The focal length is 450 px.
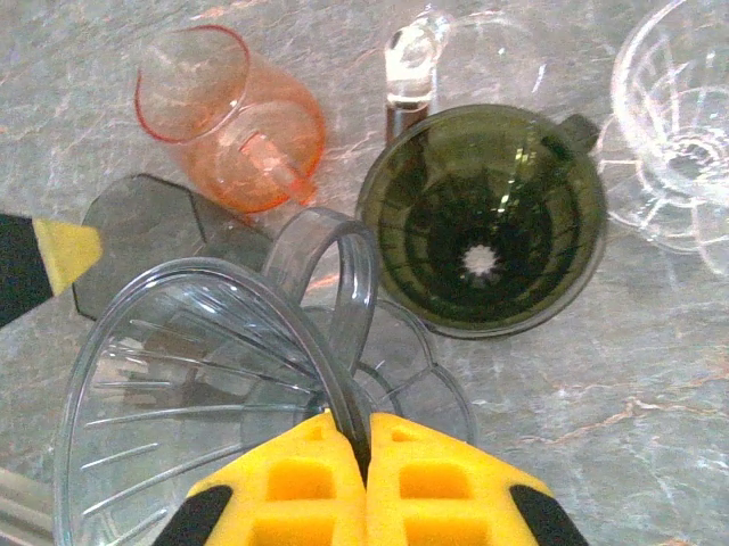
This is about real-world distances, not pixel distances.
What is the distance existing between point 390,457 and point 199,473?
3.98 inches

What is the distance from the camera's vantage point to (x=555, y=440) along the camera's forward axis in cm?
23.7

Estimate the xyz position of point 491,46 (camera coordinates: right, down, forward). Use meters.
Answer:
(0.082, -0.150, 0.297)

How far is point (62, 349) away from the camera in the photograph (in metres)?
0.34

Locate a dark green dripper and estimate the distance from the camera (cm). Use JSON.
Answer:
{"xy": [484, 216], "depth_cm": 25.1}

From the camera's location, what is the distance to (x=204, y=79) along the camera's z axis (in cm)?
30.6

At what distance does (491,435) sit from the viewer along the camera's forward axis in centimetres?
24.6

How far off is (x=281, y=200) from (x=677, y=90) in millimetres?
240

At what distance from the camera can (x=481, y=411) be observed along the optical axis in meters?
0.25

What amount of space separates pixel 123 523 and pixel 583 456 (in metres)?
0.21

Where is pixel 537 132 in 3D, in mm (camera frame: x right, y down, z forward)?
(74, -61, 196)

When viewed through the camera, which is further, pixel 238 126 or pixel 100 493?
pixel 238 126

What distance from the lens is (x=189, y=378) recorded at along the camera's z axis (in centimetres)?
13.9

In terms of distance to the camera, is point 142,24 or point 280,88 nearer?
point 280,88

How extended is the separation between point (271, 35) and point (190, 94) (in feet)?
0.30

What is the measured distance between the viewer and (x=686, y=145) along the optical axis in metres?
0.25

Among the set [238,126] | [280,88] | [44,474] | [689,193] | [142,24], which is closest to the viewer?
[689,193]

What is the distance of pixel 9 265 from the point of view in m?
0.18

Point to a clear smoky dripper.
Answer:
(194, 375)
